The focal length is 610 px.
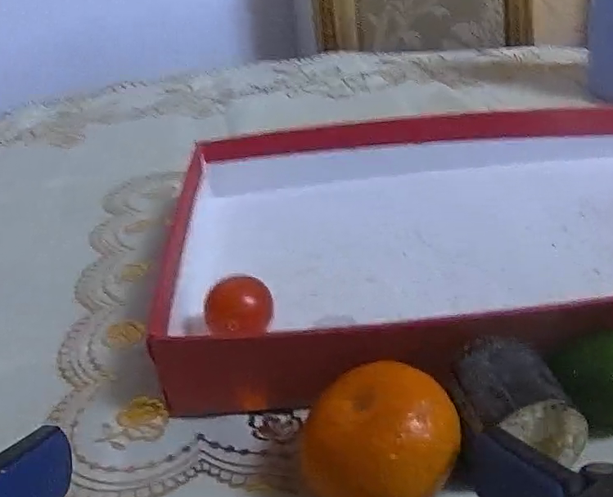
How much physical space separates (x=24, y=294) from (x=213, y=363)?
148mm

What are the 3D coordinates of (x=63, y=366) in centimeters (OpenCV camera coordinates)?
(-9.7, 4.7, 22.7)

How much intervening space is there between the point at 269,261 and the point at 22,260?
144mm

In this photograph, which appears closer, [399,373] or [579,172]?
[399,373]

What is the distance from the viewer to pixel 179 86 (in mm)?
630

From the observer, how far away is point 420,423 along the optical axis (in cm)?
14.8

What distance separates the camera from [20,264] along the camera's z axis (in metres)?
0.31

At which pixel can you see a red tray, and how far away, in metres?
(454, 344), 0.183 metres

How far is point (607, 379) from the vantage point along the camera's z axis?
167 mm

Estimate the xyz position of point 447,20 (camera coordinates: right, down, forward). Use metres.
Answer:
(0.238, -0.383, 0.957)

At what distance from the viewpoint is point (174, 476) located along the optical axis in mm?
175

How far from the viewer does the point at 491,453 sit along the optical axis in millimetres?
122

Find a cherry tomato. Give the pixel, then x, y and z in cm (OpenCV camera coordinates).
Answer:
(239,305), at (-2.4, 2.0, 21.6)

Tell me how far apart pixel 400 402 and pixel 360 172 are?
217mm

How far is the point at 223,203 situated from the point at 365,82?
0.923 ft

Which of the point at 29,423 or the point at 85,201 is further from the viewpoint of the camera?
the point at 85,201

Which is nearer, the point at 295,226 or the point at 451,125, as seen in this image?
the point at 295,226

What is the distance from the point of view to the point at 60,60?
0.86 metres

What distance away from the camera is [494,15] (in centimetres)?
98.0
